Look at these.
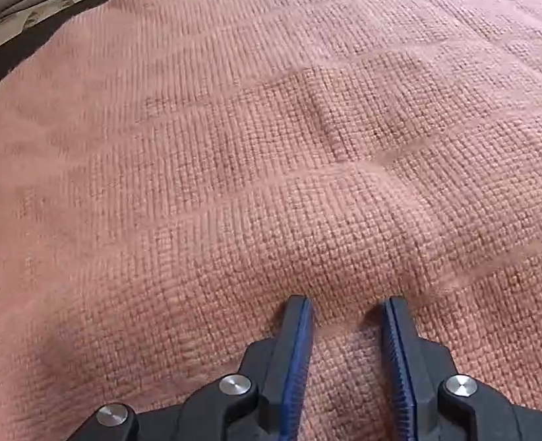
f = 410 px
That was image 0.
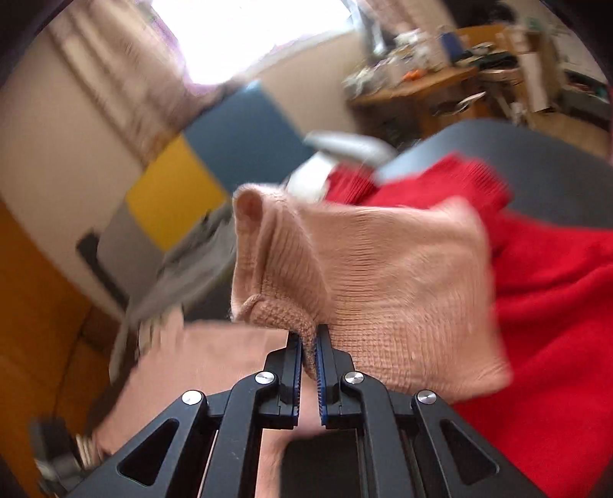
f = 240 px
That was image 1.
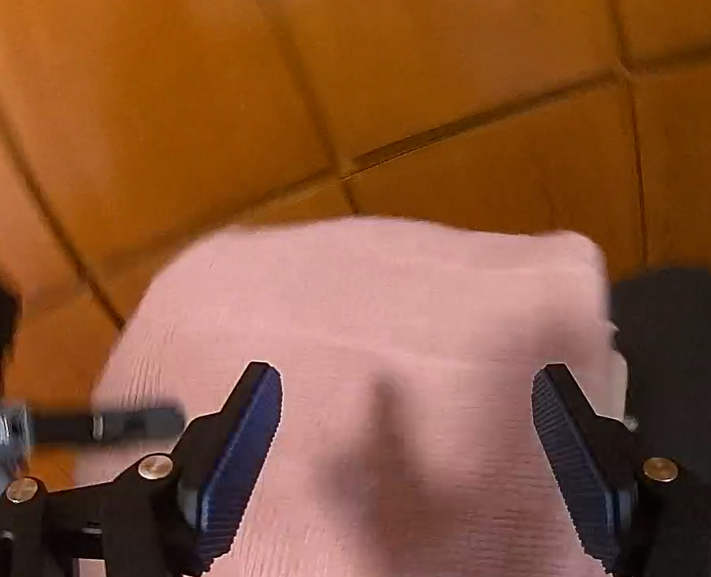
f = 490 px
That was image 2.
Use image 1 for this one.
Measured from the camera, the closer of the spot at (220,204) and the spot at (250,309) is the spot at (250,309).
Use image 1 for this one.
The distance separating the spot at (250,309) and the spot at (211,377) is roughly 27 cm.
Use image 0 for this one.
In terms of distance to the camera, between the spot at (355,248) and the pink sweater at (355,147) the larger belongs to the pink sweater at (355,147).
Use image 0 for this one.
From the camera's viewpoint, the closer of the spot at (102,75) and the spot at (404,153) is the spot at (404,153).
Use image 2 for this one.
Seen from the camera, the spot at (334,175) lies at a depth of 56 cm.
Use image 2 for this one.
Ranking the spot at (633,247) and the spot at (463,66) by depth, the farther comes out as the spot at (633,247).
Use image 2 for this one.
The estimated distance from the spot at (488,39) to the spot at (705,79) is 32 cm.
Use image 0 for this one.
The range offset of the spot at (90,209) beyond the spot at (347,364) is 6 cm.
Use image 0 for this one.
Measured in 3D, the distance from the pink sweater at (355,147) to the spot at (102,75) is 17 cm.
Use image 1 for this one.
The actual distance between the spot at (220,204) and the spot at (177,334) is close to 63 cm.
